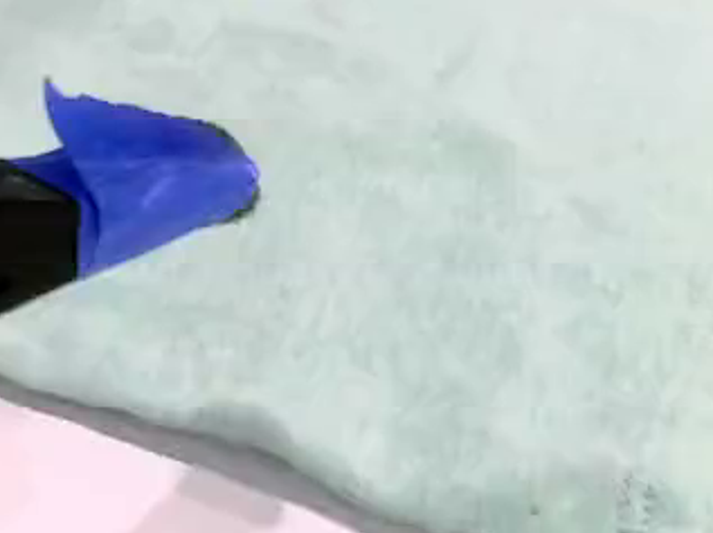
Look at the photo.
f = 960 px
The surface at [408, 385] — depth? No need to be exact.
approx. 14 centimetres
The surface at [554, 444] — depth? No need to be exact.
approx. 13 centimetres
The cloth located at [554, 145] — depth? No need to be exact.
approx. 18 centimetres
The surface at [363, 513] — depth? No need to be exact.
approx. 13 centimetres
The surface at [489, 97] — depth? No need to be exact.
approx. 19 centimetres
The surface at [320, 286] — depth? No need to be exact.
approx. 16 centimetres
